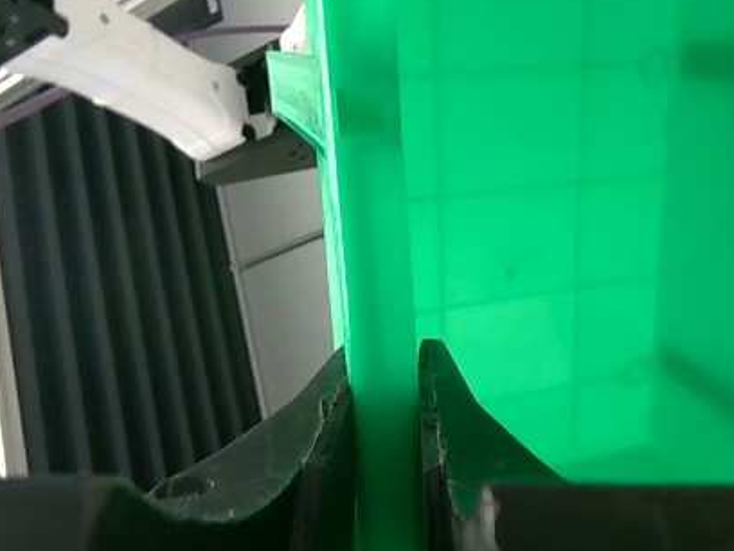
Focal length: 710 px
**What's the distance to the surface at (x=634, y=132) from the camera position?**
about 0.223 meters

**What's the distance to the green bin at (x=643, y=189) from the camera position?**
about 0.230 meters

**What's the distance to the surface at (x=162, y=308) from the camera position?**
about 3.236 meters

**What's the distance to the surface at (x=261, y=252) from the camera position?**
about 3.675 meters

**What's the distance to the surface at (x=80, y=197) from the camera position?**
about 3.026 meters

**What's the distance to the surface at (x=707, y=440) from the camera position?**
about 0.223 meters

